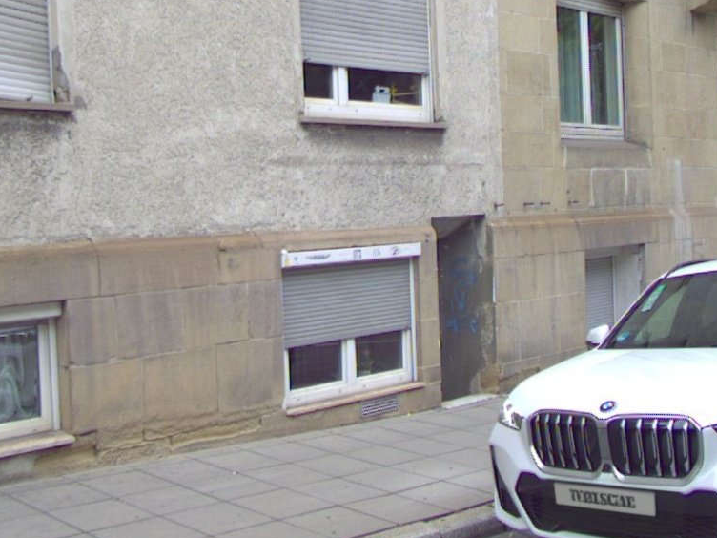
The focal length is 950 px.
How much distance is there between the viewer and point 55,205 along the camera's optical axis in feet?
21.2

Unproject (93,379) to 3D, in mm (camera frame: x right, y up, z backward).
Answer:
(-1893, -761, -6628)

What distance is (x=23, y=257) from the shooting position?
6.21 m

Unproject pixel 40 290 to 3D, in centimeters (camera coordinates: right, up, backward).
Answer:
(-219, -15, -630)

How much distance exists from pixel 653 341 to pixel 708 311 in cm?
139

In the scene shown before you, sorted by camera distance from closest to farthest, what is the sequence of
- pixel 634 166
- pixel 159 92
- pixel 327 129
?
1. pixel 159 92
2. pixel 327 129
3. pixel 634 166

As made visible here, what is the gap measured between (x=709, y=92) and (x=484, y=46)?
16.6 feet

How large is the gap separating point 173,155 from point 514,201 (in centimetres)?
447

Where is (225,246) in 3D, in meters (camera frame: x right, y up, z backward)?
(-1.06, 0.17, -7.47)

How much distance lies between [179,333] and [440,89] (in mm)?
3949

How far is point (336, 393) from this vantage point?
8458mm

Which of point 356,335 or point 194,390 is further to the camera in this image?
point 356,335

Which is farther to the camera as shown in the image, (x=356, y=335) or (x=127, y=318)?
(x=356, y=335)

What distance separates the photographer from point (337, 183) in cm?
852

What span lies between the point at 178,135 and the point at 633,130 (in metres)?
7.38

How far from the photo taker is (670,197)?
12.9 meters

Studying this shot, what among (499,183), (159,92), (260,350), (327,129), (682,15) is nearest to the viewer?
(159,92)

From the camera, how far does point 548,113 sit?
1092cm

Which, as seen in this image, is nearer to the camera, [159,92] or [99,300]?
[99,300]

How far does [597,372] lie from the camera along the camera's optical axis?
16.9 ft

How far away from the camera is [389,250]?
8818 millimetres

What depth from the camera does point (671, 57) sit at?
12938 mm

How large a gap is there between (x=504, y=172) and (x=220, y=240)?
3.94 metres
